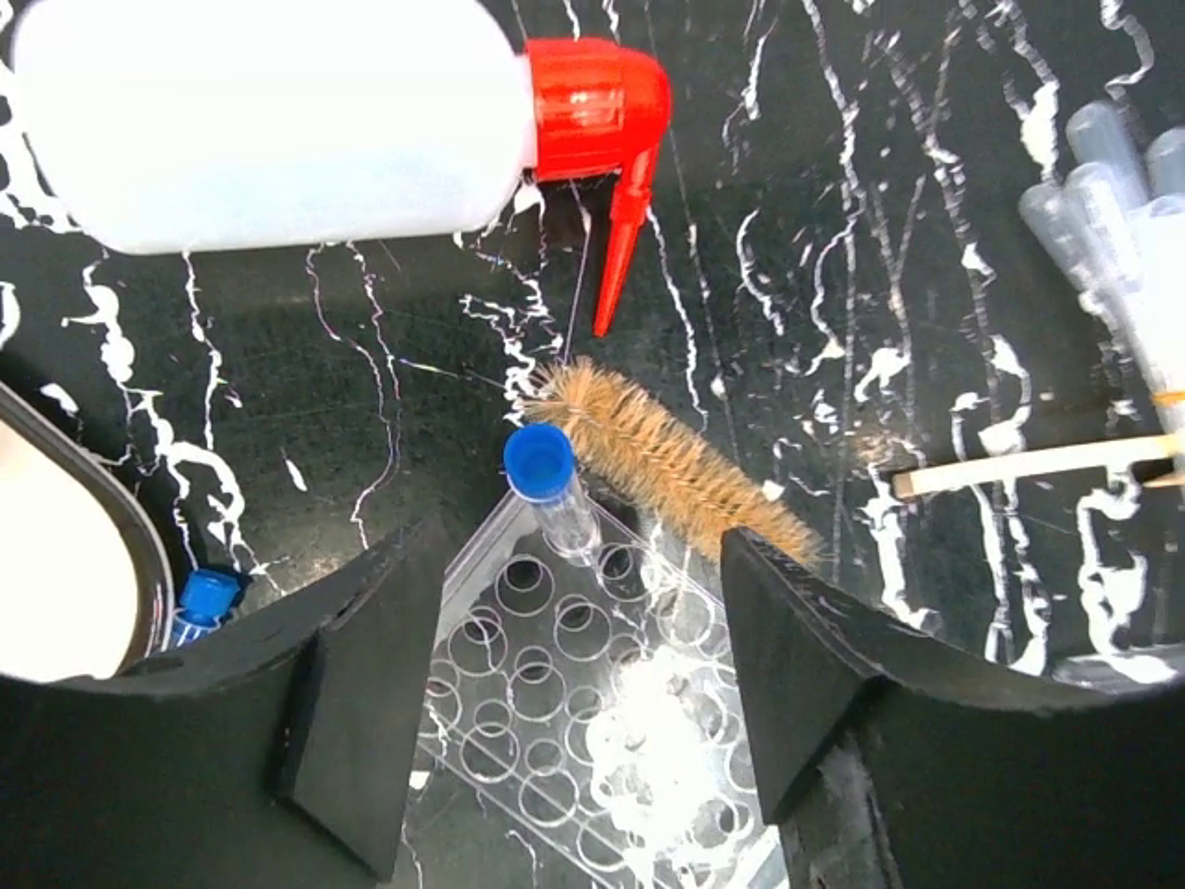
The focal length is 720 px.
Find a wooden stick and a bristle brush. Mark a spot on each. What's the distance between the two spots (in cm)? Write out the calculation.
Wooden stick: pixel (1121, 452), depth ≈ 22.5 cm
Bristle brush: pixel (626, 436), depth ≈ 20.1 cm
Difference across the image ≈ 15.7 cm
Depth difference = 22.5 - 20.1 = 2.4 cm
Distance = √(difference across the image² + depth difference²) = √(15.7² + 2.4²) = 15.9 cm
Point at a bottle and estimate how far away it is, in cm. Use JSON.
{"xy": [195, 125], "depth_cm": 16.1}
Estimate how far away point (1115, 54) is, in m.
0.245
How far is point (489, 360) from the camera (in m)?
0.217
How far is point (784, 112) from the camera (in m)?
0.231
